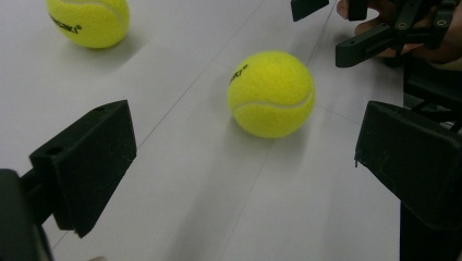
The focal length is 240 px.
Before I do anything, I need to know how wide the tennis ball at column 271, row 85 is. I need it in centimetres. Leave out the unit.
6.2

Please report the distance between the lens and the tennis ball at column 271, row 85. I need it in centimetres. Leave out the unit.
15.6

